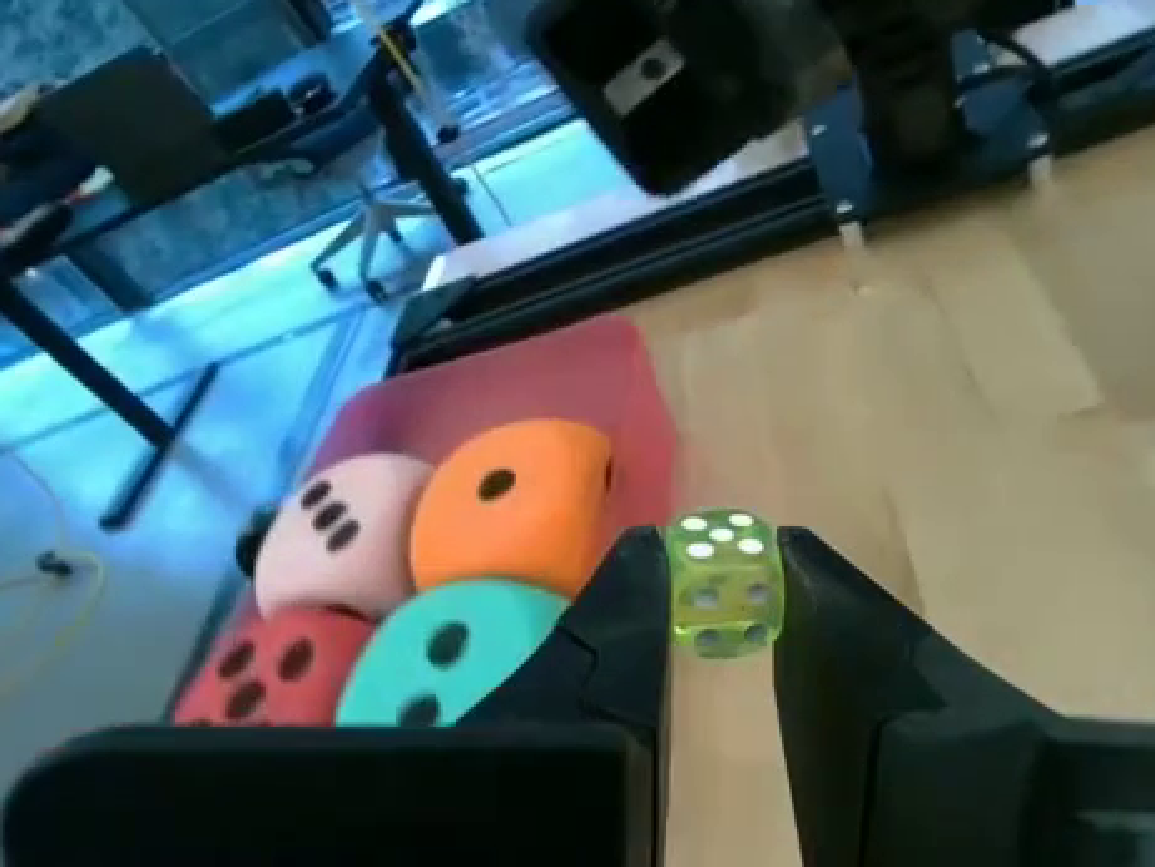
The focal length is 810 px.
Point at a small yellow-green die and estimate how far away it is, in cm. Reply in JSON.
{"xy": [725, 557], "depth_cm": 9.9}
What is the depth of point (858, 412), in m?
0.388
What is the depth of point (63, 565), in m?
2.339
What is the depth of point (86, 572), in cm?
226.3
